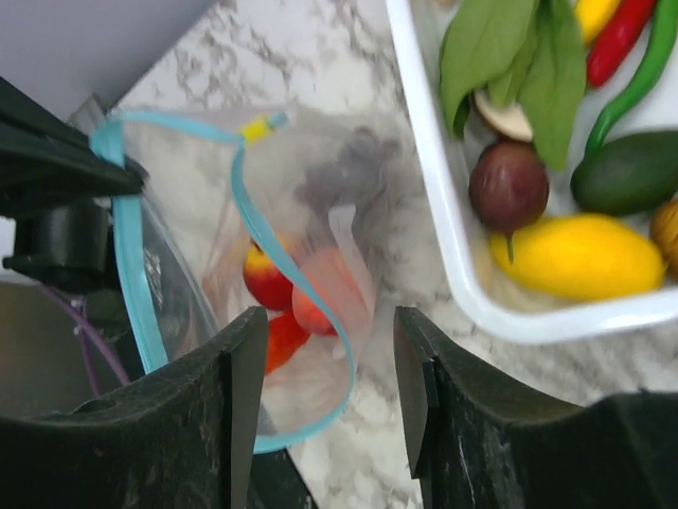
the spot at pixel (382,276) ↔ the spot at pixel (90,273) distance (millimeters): 274
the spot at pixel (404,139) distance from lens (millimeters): 453
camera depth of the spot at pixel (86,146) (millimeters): 216
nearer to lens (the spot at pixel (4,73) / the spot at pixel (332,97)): spot at pixel (332,97)
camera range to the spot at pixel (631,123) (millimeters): 368
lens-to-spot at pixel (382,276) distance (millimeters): 429
